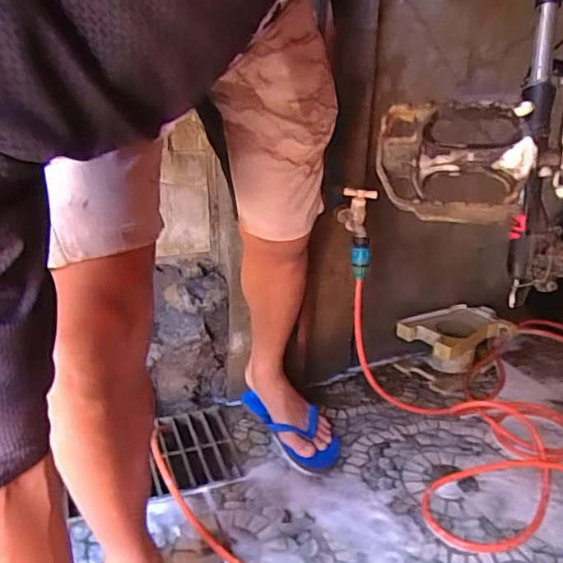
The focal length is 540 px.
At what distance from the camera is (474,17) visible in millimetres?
1164

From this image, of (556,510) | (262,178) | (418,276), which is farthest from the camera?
(418,276)

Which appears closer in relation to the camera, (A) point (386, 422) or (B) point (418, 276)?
(A) point (386, 422)

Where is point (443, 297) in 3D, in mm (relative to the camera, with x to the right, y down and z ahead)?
(415, 41, 1394)

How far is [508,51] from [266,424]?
0.972m

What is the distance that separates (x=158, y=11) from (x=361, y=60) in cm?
87.7

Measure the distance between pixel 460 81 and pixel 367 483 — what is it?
0.857 meters

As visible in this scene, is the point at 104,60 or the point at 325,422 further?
the point at 325,422

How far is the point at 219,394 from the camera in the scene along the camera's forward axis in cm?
118.7

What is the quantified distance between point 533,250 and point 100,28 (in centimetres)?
67.7

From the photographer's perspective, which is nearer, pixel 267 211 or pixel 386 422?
pixel 267 211

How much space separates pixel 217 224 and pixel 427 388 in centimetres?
61.8

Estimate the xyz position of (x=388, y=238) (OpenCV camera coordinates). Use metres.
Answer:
(0.256, -0.103, 1.294)

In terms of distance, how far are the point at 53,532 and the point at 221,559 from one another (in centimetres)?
48.7

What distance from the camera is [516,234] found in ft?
2.527

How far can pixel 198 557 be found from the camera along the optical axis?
80.4 cm

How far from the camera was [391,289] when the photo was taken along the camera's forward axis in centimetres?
131.3

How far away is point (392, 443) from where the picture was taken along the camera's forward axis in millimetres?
1071

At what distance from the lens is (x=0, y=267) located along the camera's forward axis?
0.262 m

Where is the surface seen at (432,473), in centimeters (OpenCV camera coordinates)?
(27.6, 35.1, 99.2)

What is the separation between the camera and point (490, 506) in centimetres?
91.0

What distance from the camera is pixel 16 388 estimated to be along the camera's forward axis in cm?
30.0

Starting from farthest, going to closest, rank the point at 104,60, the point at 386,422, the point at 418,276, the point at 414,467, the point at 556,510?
the point at 418,276, the point at 386,422, the point at 414,467, the point at 556,510, the point at 104,60
